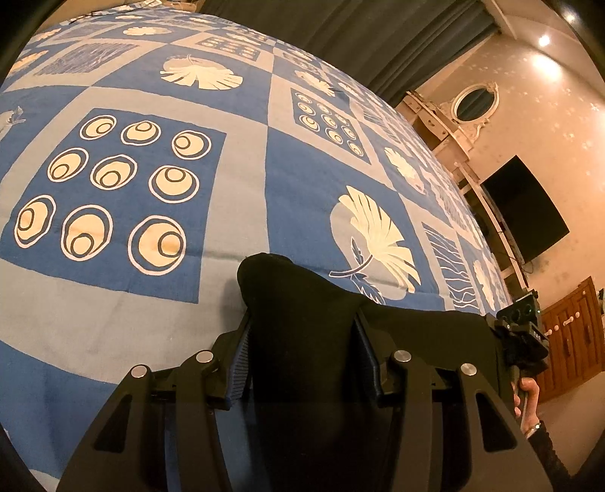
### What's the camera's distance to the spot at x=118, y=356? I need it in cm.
7 centimeters

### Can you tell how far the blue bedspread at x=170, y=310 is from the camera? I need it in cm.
10 centimeters

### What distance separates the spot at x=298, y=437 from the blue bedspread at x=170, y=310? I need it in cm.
8 centimeters

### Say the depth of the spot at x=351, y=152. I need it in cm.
32 centimeters

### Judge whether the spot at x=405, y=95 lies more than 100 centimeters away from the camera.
Yes

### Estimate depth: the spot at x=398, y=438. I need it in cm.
4 centimeters

